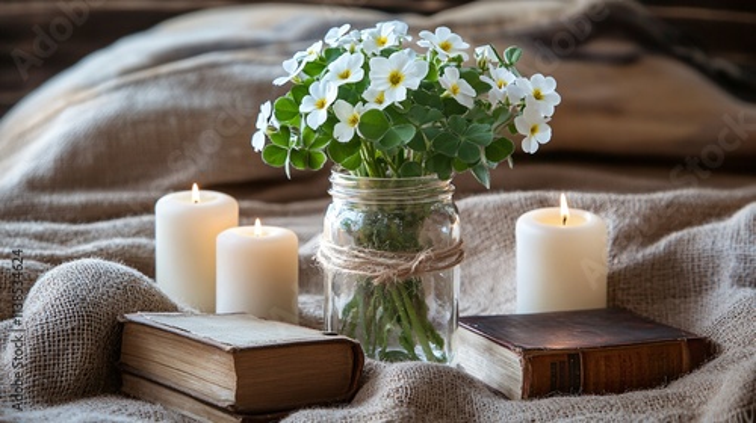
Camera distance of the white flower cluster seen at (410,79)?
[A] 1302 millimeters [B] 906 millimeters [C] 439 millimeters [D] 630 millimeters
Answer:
[A] 1302 millimeters
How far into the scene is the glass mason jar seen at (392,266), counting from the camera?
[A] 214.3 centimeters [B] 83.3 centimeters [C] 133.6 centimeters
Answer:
[C] 133.6 centimeters
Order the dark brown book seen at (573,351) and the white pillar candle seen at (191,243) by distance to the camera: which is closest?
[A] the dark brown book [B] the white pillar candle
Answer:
[A] the dark brown book
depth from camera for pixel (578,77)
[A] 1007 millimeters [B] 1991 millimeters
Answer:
[B] 1991 millimeters
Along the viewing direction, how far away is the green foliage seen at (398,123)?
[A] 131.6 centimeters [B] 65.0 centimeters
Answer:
[A] 131.6 centimeters
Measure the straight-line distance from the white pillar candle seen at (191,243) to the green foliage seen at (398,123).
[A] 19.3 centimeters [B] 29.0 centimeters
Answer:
[B] 29.0 centimeters
